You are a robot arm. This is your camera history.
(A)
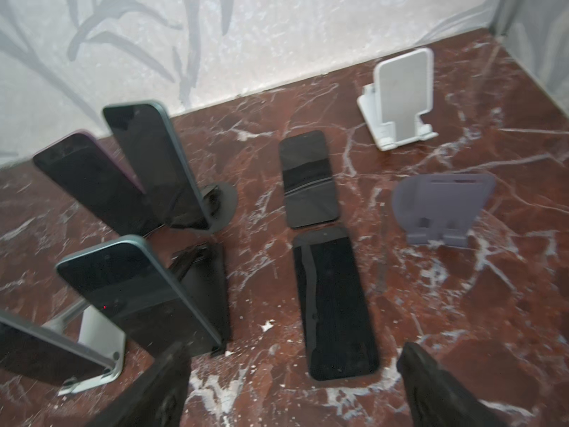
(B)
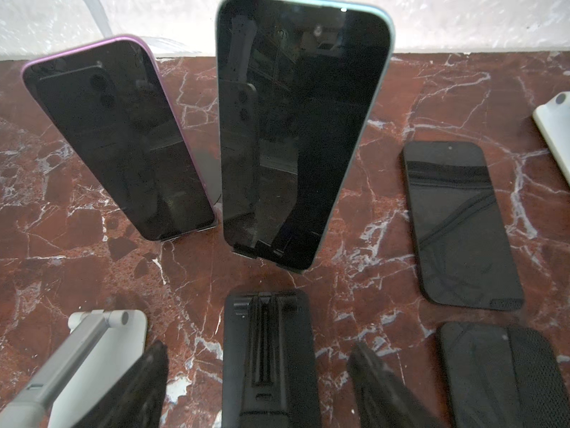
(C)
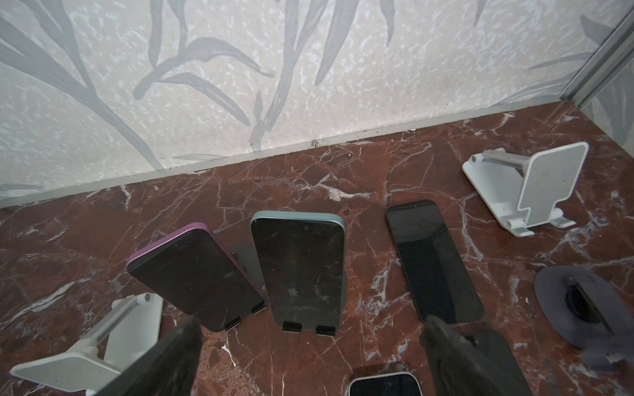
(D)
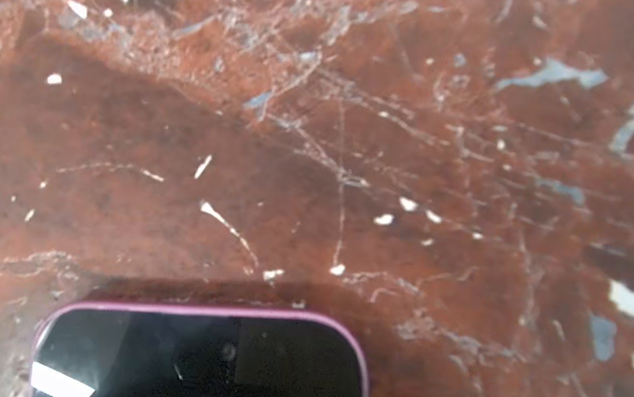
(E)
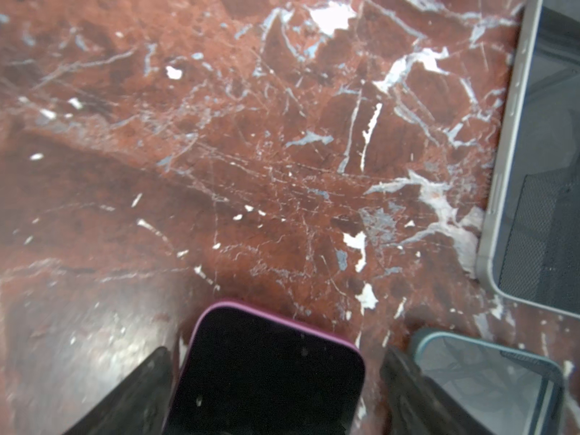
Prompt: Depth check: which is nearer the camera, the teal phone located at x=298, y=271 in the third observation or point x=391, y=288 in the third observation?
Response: Weighing the teal phone located at x=298, y=271 in the third observation against point x=391, y=288 in the third observation for camera distance, the nearer is the teal phone located at x=298, y=271 in the third observation.

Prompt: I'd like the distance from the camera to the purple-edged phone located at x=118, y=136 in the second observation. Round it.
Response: The purple-edged phone located at x=118, y=136 in the second observation has a depth from the camera of 15 centimetres.

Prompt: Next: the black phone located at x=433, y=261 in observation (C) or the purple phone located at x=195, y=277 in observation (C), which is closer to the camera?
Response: Between the black phone located at x=433, y=261 in observation (C) and the purple phone located at x=195, y=277 in observation (C), the one that comes first in depth is the purple phone.

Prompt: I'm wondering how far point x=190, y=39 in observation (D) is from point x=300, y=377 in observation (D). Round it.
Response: As the crow flies, point x=300, y=377 in observation (D) to point x=190, y=39 in observation (D) is 8 centimetres.

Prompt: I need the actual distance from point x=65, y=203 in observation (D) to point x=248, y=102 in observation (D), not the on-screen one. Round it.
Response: A straight line from point x=65, y=203 in observation (D) to point x=248, y=102 in observation (D) would be 5 centimetres long.

